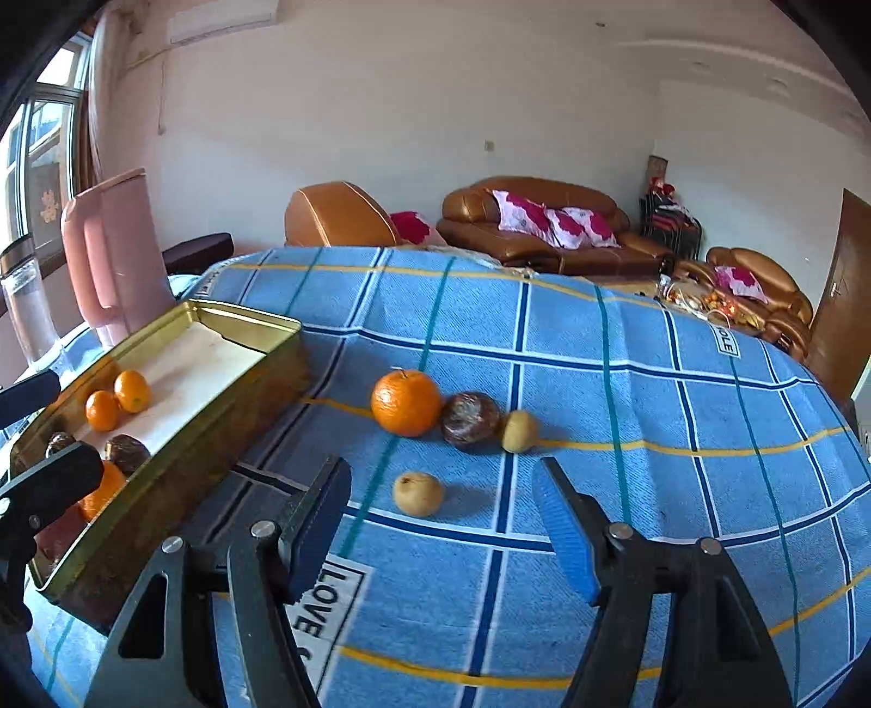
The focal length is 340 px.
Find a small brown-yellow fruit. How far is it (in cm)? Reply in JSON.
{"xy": [418, 495], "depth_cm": 16.7}
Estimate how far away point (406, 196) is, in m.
2.314
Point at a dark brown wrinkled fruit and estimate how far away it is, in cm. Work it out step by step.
Pixel: (470, 414)
Endpoints: (441, 428), (497, 406)
Span in pixels = √((497 - 441)² + (428 - 406)²) = 60 px
Actual span ≈ 3.9 cm
Distance = focal length · actual span / span in pixels = 340 · 3.9 / 60 = 22.1 cm
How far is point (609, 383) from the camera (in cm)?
25.4
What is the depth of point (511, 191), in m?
2.342
